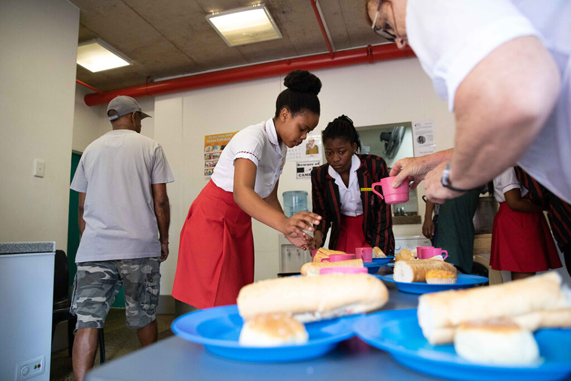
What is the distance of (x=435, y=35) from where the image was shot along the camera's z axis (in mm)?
591

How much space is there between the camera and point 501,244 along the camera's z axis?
2.92 meters

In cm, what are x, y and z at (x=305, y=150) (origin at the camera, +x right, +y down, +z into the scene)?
(25, -49, 461)

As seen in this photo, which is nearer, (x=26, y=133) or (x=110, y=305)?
(x=110, y=305)

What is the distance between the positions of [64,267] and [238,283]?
7.21 ft

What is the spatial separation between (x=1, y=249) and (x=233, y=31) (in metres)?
3.22

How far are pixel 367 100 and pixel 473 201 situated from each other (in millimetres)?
1763

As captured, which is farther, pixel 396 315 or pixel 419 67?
pixel 419 67

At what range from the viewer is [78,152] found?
5.28 m

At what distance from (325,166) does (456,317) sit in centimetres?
233

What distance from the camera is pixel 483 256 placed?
11.6 feet

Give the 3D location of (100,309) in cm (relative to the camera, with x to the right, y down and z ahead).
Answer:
(-103, 66, 210)

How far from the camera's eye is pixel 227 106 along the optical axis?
5.00 meters

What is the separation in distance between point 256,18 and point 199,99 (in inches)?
61.6

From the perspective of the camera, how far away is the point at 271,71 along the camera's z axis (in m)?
4.65

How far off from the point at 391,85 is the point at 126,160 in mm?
3271

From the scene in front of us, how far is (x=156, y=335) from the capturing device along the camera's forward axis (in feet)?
7.79

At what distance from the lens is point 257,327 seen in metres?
0.45

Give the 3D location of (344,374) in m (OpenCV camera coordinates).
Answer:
(0.06, 0.20, 0.41)

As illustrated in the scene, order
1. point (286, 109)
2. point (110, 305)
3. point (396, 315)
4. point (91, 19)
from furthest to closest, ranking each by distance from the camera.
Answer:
point (91, 19)
point (110, 305)
point (286, 109)
point (396, 315)

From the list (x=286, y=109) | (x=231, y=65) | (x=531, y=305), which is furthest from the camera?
(x=231, y=65)

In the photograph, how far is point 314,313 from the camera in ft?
1.83

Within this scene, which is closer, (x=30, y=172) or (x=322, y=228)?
(x=322, y=228)
